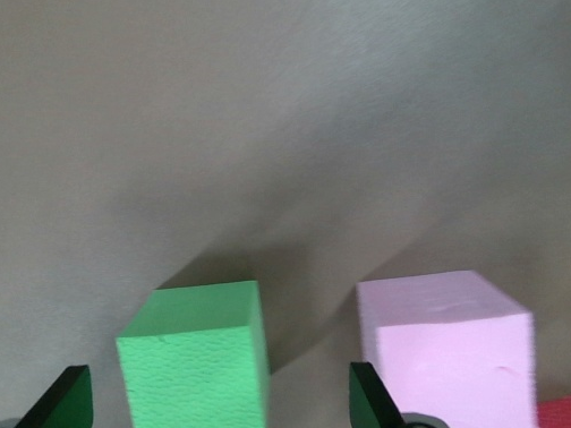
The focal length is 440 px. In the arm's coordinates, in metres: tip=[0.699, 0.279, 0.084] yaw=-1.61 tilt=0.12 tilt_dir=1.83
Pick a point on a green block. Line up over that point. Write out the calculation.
Green block: pixel (193, 352)
Spot straight below the gripper: (231, 339)
Gap right in the image ≈ -0.017 m
Gap up in the image ≈ -0.007 m
Image right, in the arm's axes = (cos(yaw), sin(yaw)) = (cos(-1.61), sin(-1.61)) = (-0.039, -0.999)
Image up, in the arm's axes = (-sin(yaw), cos(yaw)) = (0.999, -0.039)
Move = gap right · image right + gap up · image up = -0.017 · (-0.039, -0.999) + (-0.007) · (0.999, -0.039) = (-0.006, 0.017) m
New position = tip + move = (0.699, 0.279) + (-0.006, 0.017) = (0.693, 0.296) m
Distance to move = √((-0.006)² + 0.017²) = 0.018 m
Lined up before the move (within 0.02 m)? 0.018 < 0.02, so yes
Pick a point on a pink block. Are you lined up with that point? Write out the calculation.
Pink block: pixel (446, 340)
Spot straight below the gripper: (231, 339)
Gap right in the image ≈ 0.092 m
Gap up in the image ≈ 0.001 m
Image right, in the arm's axes = (cos(yaw), sin(yaw)) = (cos(-1.61), sin(-1.61)) = (-0.039, -0.999)
Image up, in the arm's axes = (-sin(yaw), cos(yaw)) = (0.999, -0.039)
Move = gap right · image right + gap up · image up = 0.092 · (-0.039, -0.999) + 0.001 · (0.999, -0.039) = (-0.003, -0.092) m
New position = tip + move = (0.699, 0.279) + (-0.003, -0.092) = (0.696, 0.187) m
Distance to move = √((-0.003)² + (-0.092)²) = 0.092 m
Lined up (within 0.02 m)? 0.092 ≥ 0.02, so no
